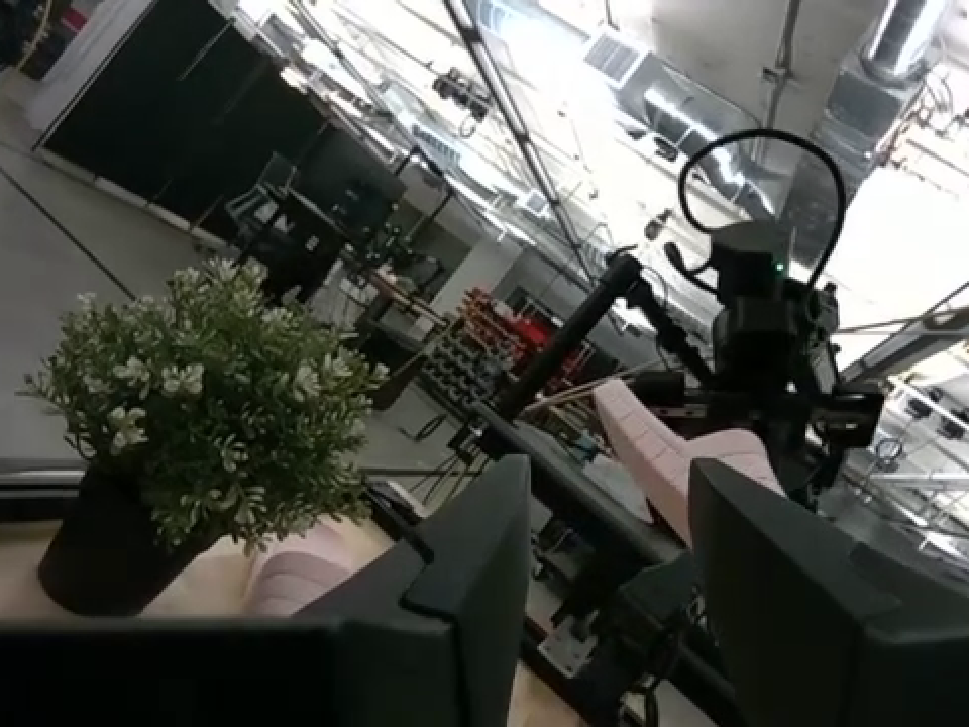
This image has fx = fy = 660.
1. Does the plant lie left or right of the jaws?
left
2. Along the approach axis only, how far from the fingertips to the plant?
226 mm
